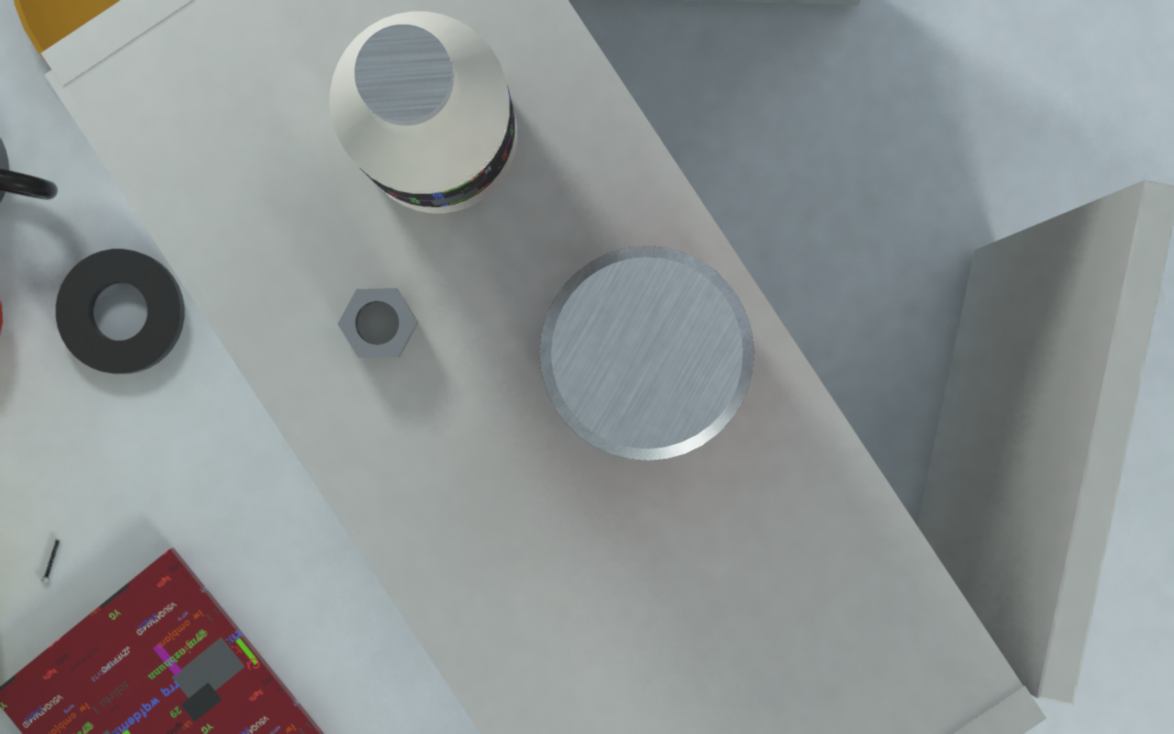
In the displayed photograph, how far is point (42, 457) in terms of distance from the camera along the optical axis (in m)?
1.824

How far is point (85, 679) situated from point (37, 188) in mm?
270

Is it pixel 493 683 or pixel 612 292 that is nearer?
pixel 612 292

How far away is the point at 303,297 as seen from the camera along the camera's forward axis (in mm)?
1256

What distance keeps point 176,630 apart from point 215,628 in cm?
2.1

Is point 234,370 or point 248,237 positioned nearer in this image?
point 248,237

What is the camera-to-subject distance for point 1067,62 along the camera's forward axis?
5.990 feet

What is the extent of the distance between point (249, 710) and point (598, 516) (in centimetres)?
59.6

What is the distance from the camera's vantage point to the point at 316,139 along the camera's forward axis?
4.124 feet

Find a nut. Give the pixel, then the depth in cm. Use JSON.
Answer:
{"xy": [353, 316], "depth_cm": 124.3}

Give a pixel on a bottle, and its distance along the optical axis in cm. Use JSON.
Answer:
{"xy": [425, 111], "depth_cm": 102.6}

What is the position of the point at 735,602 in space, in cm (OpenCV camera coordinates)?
(5.6, 8.9, 125.5)

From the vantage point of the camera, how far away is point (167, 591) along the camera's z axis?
180.7 cm

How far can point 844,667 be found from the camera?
1.254 metres

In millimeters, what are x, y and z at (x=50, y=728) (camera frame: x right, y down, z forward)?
(-291, 196, 1806)

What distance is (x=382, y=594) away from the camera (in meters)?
1.823

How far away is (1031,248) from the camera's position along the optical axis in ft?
5.140

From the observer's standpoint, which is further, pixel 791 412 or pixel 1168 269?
pixel 1168 269

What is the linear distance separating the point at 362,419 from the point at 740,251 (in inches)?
23.59
